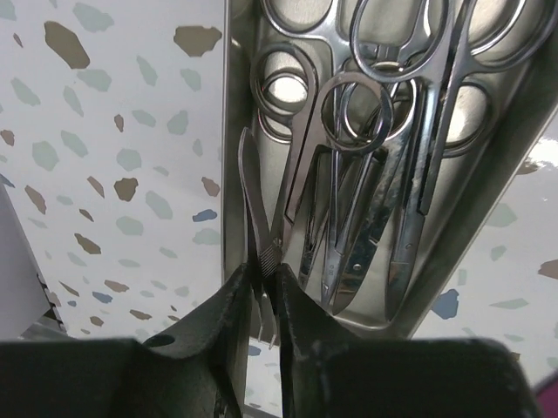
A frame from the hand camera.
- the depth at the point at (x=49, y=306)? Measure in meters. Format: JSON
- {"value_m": 0.313}
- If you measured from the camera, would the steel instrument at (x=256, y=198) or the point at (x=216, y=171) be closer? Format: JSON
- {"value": "steel instrument at (x=256, y=198)"}
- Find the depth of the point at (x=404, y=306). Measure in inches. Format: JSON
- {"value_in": 6.7}
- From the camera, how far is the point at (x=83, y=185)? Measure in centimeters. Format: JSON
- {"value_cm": 18.9}
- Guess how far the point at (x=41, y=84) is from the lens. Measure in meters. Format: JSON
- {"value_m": 0.157}
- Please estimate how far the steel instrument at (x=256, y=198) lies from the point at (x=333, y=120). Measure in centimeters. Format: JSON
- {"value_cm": 4.1}
